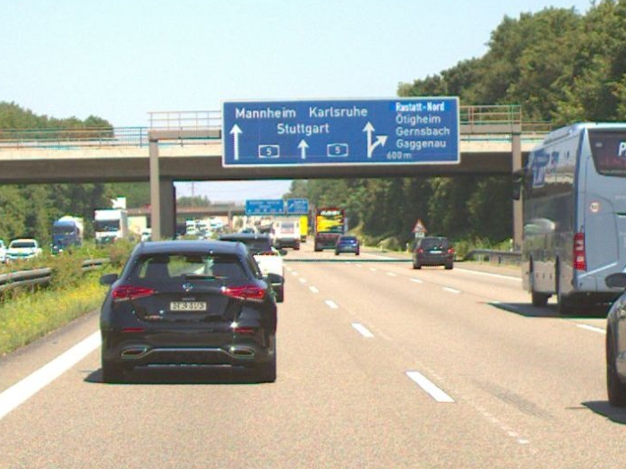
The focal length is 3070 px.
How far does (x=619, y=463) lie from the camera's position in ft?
67.3

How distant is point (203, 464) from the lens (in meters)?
20.2

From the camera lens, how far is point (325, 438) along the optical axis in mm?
22912

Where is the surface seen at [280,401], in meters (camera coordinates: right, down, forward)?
(-0.29, 1.49, 27.59)

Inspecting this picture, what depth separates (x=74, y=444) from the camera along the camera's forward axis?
72.0 feet

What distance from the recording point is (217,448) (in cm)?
2169

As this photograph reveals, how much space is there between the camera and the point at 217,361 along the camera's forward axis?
28.6m

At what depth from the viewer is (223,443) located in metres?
22.2

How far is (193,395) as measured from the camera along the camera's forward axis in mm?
28576

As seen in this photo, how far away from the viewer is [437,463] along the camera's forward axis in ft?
66.7
